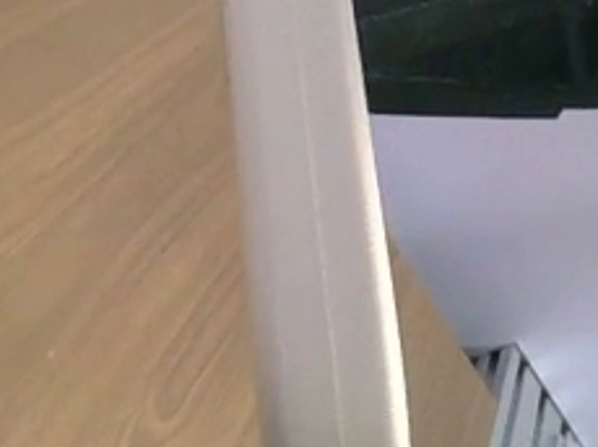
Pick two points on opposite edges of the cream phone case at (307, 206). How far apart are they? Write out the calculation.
True size ≈ 1.1 cm
Opposite edges: (243, 213), (377, 199)
Size in the image = √((377 - 243)² + (213 - 199)²) = 135 px
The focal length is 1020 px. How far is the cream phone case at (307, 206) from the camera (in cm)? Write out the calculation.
Distance from the camera = focal length × true size / size in the image = 1020 × 1.1 / 135 = 8.3 cm
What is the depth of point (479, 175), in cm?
65.2
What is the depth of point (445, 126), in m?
0.643
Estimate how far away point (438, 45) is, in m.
0.148
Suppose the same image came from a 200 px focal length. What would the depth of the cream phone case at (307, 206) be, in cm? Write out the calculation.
Distance from the camera = focal length × true size / size in the image = 200 × 1.1 / 135 = 1.6 cm
